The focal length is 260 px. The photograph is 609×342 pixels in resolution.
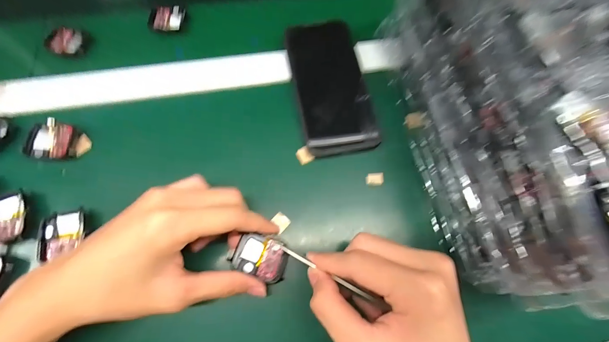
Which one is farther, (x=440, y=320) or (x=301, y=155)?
(x=301, y=155)

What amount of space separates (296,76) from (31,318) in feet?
0.905

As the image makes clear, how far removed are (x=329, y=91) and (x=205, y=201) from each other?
6.91 inches

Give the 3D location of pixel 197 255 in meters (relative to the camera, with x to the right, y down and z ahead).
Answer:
(-0.092, 0.072, 0.219)

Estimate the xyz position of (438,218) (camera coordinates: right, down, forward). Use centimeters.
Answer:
(12.4, 4.4, 23.7)

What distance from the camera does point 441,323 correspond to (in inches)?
5.82

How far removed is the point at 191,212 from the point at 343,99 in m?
0.190

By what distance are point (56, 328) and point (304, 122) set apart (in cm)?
23.7

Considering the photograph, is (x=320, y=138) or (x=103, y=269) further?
(x=320, y=138)

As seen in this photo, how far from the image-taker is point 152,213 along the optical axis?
6.46 inches

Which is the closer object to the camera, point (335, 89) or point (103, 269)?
point (103, 269)

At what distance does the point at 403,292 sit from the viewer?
0.493ft

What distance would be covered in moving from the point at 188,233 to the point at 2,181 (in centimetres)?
22.1

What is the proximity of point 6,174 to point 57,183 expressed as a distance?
48 mm

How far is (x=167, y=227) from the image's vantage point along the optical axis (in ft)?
0.525

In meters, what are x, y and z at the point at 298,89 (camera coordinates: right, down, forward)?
(-0.006, -0.087, 0.271)

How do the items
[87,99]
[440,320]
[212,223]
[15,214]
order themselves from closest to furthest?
1. [440,320]
2. [212,223]
3. [15,214]
4. [87,99]

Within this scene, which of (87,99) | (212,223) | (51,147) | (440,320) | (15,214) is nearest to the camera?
(440,320)

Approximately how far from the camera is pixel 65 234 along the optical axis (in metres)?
0.223

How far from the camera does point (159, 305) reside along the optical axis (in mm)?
172

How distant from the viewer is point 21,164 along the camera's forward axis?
24.5cm

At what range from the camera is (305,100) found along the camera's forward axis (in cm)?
26.9

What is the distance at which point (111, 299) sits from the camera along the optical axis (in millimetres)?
163
